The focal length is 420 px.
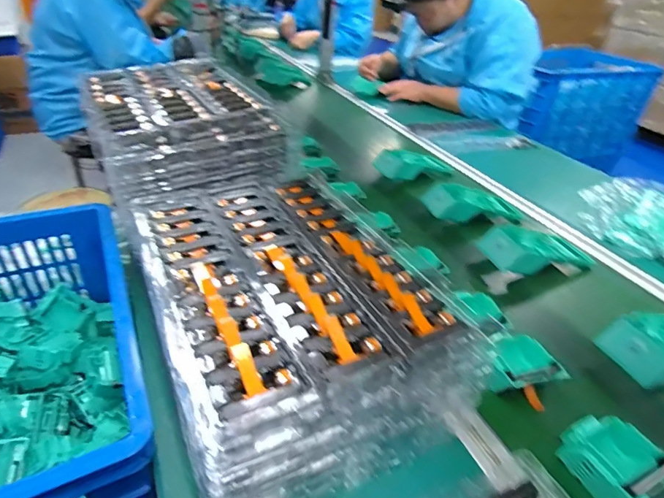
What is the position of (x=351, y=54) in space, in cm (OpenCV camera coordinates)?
(9.4, -98.4, 217.3)

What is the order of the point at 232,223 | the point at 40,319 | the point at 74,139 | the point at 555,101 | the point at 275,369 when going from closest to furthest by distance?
the point at 275,369 < the point at 232,223 < the point at 40,319 < the point at 74,139 < the point at 555,101

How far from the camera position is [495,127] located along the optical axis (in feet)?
4.345

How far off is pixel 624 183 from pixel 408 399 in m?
0.751

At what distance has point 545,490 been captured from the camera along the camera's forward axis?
0.362 meters

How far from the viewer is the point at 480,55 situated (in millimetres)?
1368

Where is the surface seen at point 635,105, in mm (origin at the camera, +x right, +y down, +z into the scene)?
(1548, -734, 2282)

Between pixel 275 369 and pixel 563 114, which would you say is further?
pixel 563 114

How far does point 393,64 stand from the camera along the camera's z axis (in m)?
1.664

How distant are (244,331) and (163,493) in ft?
0.637

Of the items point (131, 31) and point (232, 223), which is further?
point (131, 31)

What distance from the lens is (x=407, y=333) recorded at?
385 mm

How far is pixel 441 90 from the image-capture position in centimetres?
147.5

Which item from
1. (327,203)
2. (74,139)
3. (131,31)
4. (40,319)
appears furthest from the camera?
(74,139)

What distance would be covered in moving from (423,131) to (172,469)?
1058 millimetres

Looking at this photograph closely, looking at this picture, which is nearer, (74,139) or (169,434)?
(169,434)

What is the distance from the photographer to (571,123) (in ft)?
6.896

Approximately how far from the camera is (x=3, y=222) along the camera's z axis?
2.076 feet

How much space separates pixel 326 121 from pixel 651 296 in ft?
4.414

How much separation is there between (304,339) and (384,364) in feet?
0.242

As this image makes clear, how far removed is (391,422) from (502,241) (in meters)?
0.433

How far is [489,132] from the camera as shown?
127.9 centimetres

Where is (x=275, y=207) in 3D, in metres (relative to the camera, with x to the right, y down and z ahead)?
(-0.078, -0.056, 0.567)
